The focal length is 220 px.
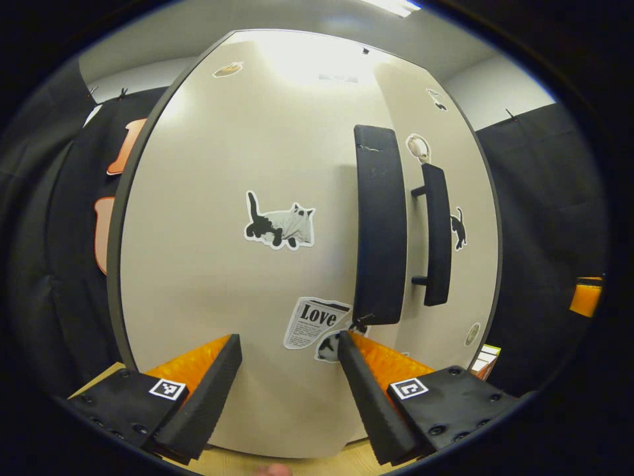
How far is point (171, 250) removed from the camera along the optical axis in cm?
13.8

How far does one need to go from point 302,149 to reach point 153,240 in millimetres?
155

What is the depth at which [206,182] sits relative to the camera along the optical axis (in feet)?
0.495

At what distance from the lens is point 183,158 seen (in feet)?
0.487

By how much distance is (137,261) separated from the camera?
129 mm

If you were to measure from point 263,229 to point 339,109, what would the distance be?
6.62 inches

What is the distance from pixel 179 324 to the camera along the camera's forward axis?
0.432 feet

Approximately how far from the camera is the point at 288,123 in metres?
0.173

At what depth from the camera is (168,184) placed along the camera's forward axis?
143mm

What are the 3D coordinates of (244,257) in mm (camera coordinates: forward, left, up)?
(151, 54, -17)

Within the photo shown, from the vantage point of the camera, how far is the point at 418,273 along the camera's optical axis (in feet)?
0.593

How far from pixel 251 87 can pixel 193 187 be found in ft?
0.502

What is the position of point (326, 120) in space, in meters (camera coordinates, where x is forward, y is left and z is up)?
(0.183, -0.014, 0.133)

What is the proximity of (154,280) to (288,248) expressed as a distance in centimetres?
11.7

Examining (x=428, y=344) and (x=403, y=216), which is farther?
(x=428, y=344)

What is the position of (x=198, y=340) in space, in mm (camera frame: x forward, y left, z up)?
(133, 93, -96)

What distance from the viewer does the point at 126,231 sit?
0.129m

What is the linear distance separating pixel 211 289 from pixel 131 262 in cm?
8.1

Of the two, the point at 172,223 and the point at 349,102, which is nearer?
the point at 172,223

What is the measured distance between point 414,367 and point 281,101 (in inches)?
10.78
